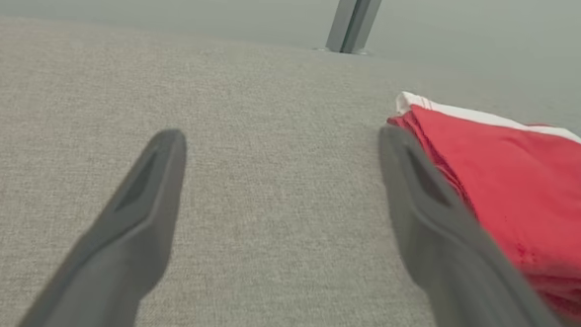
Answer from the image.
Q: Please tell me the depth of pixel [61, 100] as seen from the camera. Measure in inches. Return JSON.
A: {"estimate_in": 10.9}
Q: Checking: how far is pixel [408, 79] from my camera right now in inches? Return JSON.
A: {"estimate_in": 16.5}
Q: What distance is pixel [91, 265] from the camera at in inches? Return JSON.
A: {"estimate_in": 2.9}
